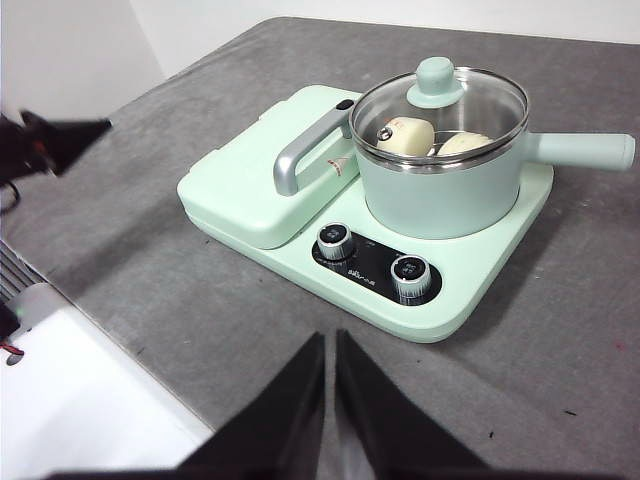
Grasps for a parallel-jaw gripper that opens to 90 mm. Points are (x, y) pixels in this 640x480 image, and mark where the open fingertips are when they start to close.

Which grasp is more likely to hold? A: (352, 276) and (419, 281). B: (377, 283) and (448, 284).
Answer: B

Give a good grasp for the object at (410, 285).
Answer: [[380, 283], [444, 277]]

